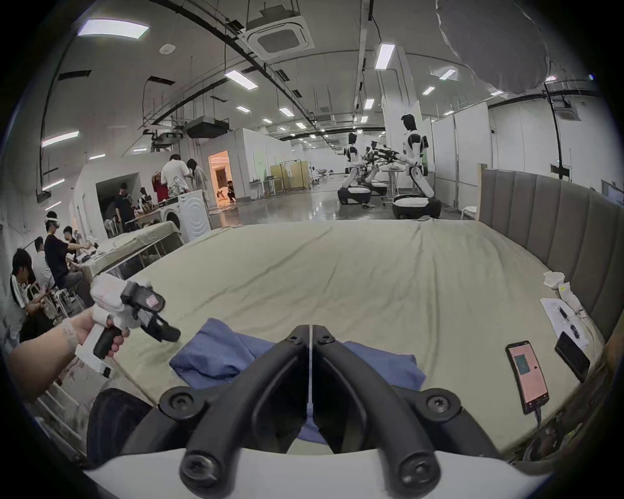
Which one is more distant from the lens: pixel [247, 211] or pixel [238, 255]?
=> Pixel [247, 211].
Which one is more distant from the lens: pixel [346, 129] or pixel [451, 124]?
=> Pixel [346, 129].
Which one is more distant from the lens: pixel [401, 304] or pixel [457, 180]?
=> Pixel [457, 180].
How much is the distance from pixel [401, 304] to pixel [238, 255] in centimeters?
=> Approximately 68 centimetres.
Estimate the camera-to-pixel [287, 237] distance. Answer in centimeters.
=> Approximately 95 centimetres.
